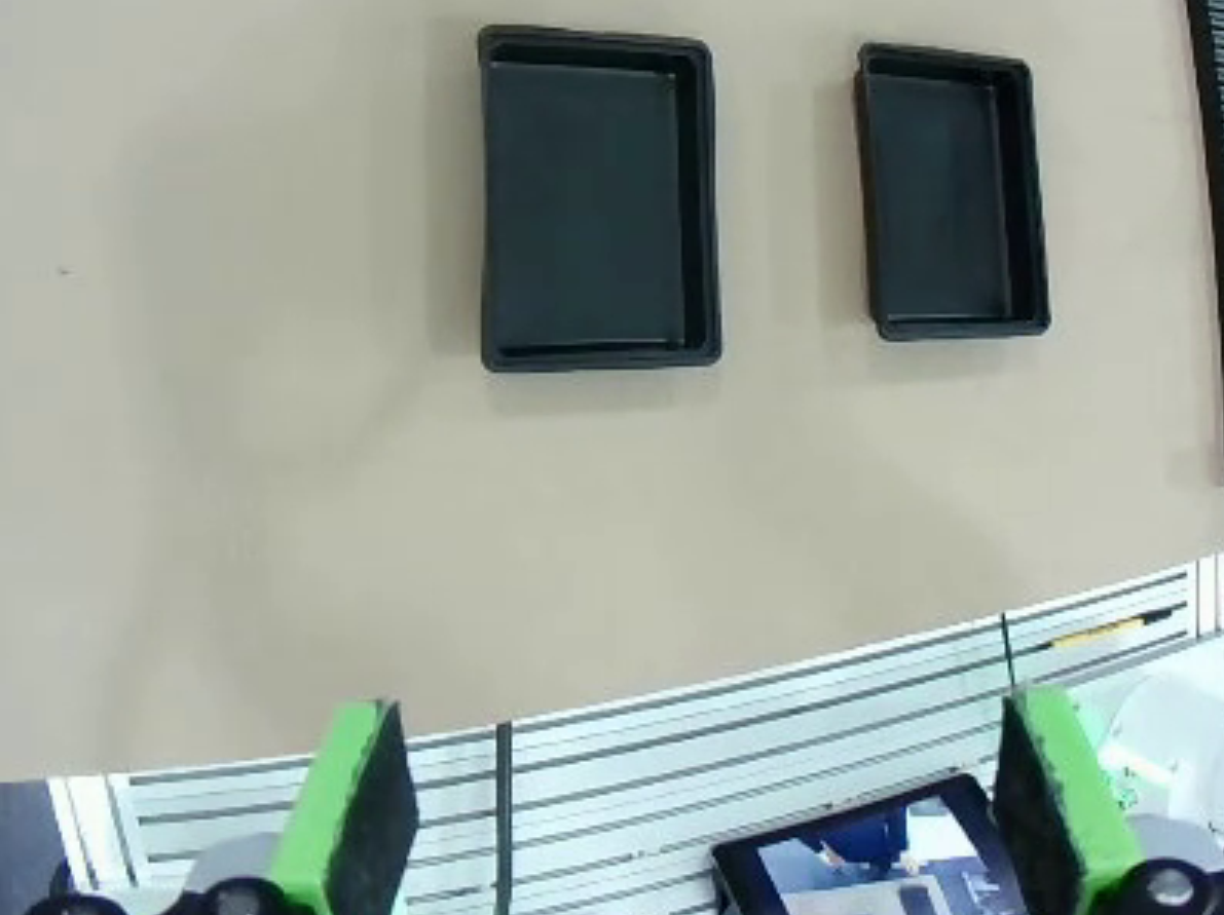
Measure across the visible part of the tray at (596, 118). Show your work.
Real span ≈ 12.9 cm
Opposite edges: (490, 200), (715, 198)
Apparent span = √((715 − 490)² + (200 − 198)²) = 225 px
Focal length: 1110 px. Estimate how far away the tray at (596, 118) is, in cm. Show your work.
Depth = focal length × real span / apparent span = 1110 × 12.9 / 225 = 63.6 cm
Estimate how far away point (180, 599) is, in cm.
54.6
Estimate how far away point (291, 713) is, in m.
0.569
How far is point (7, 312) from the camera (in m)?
0.508
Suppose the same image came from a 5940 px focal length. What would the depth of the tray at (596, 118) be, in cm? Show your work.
Depth = focal length × real span / apparent span = 5940 × 12.9 / 225 = 340.6 cm
